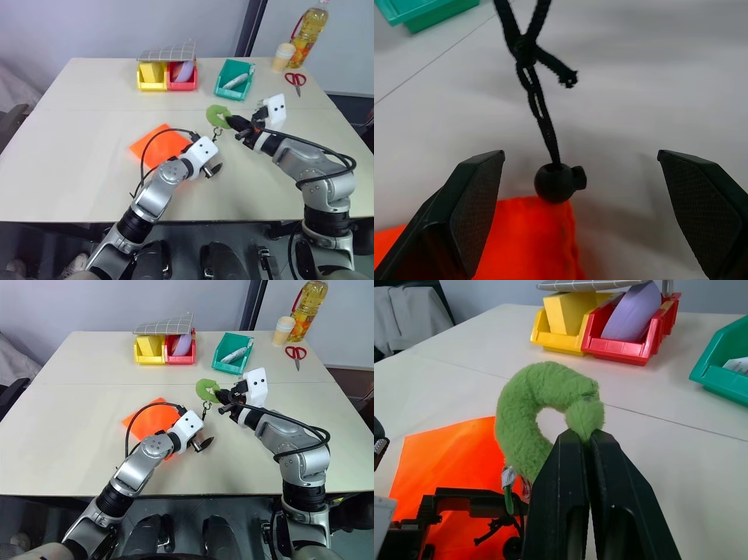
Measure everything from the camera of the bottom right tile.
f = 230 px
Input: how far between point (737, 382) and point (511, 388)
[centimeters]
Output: 28.7 centimeters
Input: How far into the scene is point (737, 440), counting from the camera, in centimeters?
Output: 24.9 centimeters
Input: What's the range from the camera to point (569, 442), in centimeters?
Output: 8.2 centimeters
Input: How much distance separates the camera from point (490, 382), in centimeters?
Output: 43.5 centimeters
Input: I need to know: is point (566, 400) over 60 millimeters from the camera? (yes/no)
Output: yes
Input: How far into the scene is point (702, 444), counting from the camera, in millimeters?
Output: 252 millimeters
